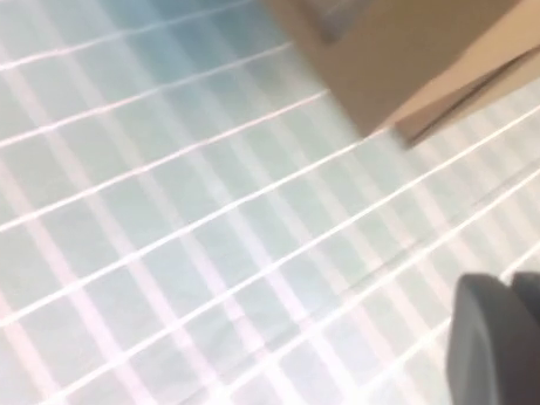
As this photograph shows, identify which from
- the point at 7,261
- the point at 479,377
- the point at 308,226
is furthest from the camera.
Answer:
the point at 308,226

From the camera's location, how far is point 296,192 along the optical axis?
48.4 cm

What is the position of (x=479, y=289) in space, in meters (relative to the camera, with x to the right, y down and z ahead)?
(0.031, 0.013, 0.107)

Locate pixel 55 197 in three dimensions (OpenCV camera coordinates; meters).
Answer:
(-0.124, -0.003, 0.404)

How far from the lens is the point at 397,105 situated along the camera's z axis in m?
0.34

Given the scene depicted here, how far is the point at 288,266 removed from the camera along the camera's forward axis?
17.92 inches

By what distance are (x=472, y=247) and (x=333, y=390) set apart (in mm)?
171

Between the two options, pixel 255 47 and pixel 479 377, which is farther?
pixel 255 47

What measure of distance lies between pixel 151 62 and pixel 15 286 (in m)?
0.18

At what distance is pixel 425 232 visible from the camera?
1.705 ft

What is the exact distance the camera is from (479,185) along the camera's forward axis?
56.6cm

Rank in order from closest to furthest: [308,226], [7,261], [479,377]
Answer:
[479,377]
[7,261]
[308,226]

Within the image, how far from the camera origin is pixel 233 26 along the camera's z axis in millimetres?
524

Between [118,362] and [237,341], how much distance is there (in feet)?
0.24

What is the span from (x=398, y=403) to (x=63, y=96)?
0.28m

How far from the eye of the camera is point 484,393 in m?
0.08

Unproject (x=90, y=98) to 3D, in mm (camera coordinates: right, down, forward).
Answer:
(-113, -66, 442)

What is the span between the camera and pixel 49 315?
0.38m

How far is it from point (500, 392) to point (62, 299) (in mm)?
338

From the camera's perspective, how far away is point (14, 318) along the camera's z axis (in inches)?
14.41

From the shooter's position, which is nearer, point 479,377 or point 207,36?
point 479,377

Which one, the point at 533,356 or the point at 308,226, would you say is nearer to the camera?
the point at 533,356

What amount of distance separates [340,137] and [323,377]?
0.591ft
